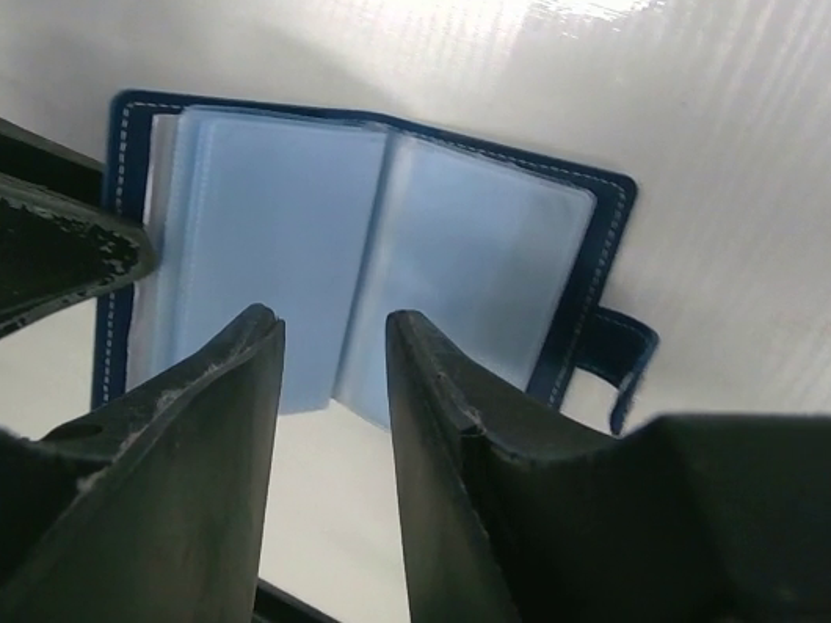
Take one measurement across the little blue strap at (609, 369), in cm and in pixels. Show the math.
True size ~ 2.0 cm
Edges: (576, 356), (638, 382)
Size in the image = sqrt((638 - 576)**2 + (382 - 356)**2) = 67 px
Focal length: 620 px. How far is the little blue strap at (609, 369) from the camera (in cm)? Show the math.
Distance from the camera = focal length * true size / size in the image = 620 * 2.0 / 67 = 18.5 cm
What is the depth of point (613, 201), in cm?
17.7
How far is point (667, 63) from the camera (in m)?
0.164
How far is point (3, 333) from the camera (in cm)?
14.4
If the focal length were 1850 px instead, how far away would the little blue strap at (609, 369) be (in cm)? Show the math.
Distance from the camera = focal length * true size / size in the image = 1850 * 2.0 / 67 = 55.2 cm
